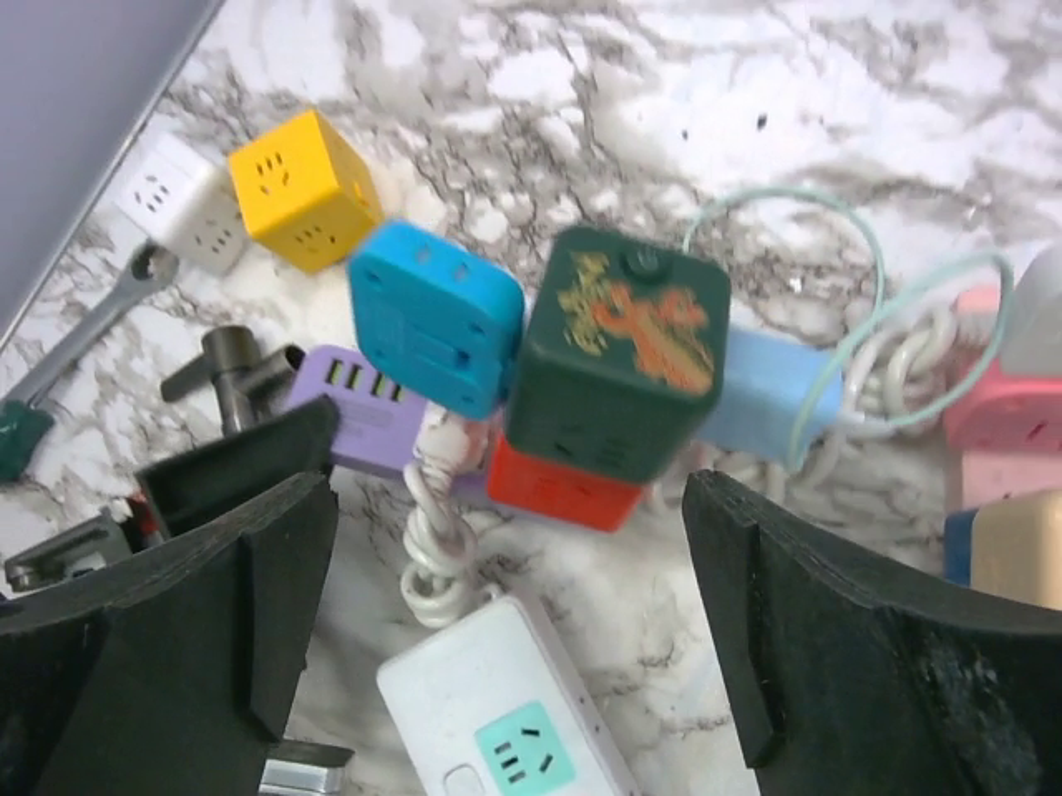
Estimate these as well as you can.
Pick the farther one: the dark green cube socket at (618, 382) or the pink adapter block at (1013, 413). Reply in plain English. Of the dark green cube socket at (618, 382) and the pink adapter block at (1013, 413), the one with the larger depth is the pink adapter block.
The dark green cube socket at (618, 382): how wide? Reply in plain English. The breadth of the dark green cube socket at (618, 382) is about 4.9 centimeters.
